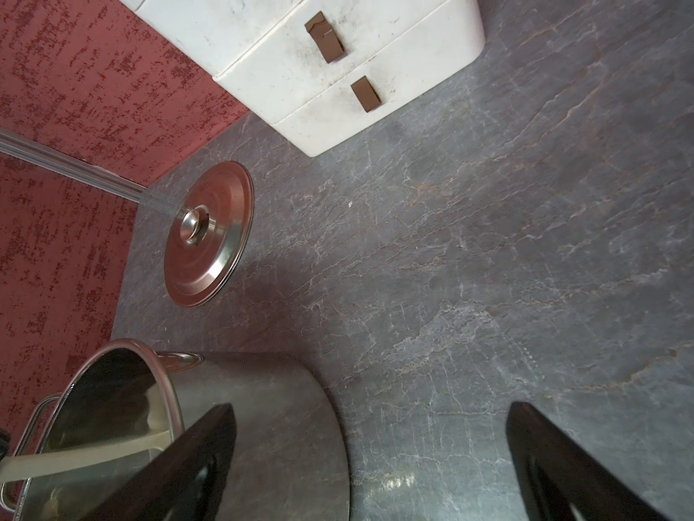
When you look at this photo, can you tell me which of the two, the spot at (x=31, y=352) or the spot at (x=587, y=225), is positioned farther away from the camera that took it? the spot at (x=31, y=352)
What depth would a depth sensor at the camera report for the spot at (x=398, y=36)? 28.7 cm
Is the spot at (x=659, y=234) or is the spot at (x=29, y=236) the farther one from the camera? the spot at (x=29, y=236)
